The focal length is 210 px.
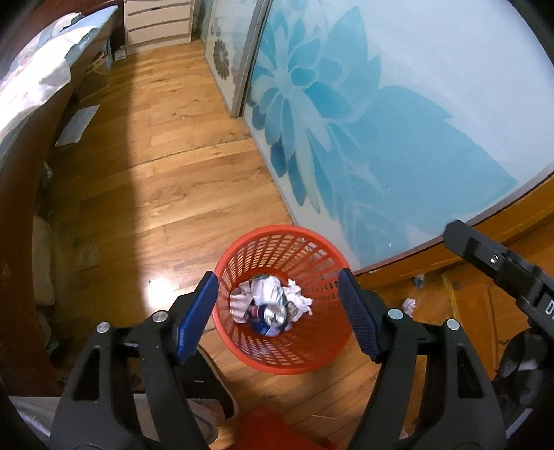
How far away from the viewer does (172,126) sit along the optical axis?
722 mm

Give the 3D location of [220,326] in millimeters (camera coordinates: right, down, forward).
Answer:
(-91, 167, 310)

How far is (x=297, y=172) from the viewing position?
0.58 meters

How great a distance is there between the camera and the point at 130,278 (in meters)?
0.50

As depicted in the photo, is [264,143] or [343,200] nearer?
[343,200]

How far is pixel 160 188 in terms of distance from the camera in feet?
2.04

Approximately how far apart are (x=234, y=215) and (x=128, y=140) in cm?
54.9

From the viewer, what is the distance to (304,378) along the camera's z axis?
19.90 inches

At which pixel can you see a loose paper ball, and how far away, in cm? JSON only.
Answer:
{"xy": [409, 305], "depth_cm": 59.9}

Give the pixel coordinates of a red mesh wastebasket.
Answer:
[313,252]

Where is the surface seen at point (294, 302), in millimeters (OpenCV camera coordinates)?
(44, 192, 495)

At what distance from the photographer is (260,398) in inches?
17.87

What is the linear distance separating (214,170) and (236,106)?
12.00 inches

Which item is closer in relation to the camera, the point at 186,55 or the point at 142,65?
the point at 142,65

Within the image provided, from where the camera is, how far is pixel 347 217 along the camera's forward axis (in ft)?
1.48

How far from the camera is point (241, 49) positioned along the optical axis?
0.56 m

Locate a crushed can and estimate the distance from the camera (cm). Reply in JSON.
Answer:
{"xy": [275, 316], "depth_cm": 47.9}

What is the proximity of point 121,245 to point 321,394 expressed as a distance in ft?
2.50

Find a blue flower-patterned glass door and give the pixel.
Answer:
(364,121)

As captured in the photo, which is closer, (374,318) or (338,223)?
(374,318)

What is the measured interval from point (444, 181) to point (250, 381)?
2.082ft
